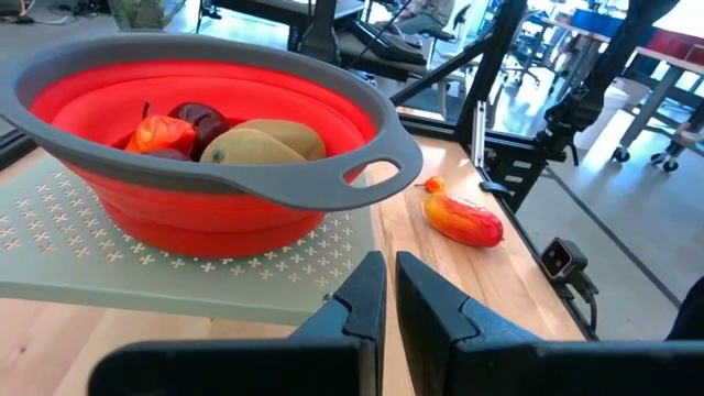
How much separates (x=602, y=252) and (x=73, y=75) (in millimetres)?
2625

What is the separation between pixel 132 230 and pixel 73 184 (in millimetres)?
82

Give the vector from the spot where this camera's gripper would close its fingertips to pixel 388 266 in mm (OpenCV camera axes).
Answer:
(32, 61, 328)

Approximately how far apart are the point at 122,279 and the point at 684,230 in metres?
3.583

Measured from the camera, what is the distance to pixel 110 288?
0.170 m

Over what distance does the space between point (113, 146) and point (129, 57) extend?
0.065m

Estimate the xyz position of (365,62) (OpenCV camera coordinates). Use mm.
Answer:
(34, -439, 1120)

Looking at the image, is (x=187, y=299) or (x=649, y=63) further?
(x=649, y=63)

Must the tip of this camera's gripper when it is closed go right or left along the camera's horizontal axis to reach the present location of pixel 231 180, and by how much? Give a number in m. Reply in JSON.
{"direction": "left", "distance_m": 0.053}

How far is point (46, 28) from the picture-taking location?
3.278 metres

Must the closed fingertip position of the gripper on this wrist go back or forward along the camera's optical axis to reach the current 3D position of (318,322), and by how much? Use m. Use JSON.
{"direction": "back", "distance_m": 0.046}

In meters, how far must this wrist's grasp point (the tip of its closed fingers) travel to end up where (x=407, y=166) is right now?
0.066

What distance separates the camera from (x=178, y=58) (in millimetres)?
263

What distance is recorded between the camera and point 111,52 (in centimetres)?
22.7

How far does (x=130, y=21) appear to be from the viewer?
0.596 m

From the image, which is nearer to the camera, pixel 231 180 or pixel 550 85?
pixel 231 180

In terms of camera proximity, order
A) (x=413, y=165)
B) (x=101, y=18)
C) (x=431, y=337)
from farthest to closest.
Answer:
(x=101, y=18) → (x=413, y=165) → (x=431, y=337)

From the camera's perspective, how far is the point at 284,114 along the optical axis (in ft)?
0.938

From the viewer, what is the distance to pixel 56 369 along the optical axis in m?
0.274

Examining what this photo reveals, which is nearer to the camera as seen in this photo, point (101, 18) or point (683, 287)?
point (683, 287)

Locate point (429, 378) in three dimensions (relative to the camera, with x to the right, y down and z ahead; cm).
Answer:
(1.5, 3.7, 7.3)

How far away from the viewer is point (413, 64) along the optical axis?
3.637 feet

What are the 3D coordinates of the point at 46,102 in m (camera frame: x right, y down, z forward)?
(-0.159, -0.051, 0.182)

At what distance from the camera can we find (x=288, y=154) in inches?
7.60

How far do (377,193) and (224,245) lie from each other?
0.087 m

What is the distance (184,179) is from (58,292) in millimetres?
102

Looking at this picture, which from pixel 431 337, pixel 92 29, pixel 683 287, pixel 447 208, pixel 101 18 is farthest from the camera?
pixel 101 18
